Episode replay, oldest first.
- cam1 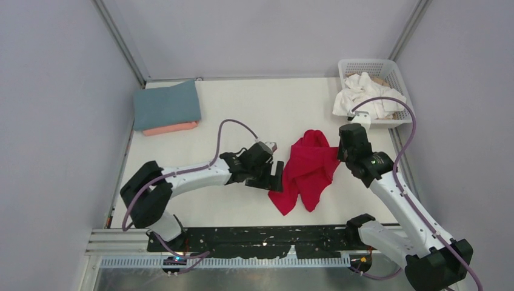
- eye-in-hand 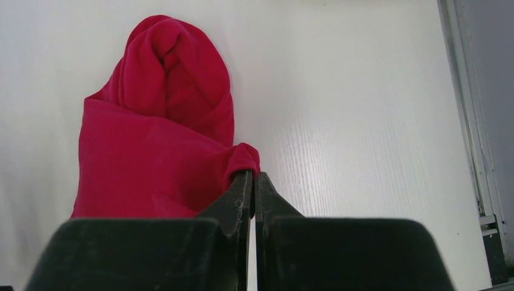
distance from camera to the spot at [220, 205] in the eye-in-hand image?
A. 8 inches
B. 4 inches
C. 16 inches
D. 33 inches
B. 4 inches
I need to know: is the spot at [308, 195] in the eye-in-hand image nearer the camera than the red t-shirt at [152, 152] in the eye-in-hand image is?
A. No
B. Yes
A. No
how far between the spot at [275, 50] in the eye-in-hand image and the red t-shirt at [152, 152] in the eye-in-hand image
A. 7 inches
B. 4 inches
A. 7 inches
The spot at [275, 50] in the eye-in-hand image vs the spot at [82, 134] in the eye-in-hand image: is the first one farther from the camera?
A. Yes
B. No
A. Yes
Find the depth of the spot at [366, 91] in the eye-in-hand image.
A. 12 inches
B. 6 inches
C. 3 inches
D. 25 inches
A. 12 inches
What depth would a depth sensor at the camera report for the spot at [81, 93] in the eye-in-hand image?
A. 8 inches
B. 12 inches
B. 12 inches
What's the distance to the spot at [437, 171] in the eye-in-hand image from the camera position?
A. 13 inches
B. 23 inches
A. 13 inches
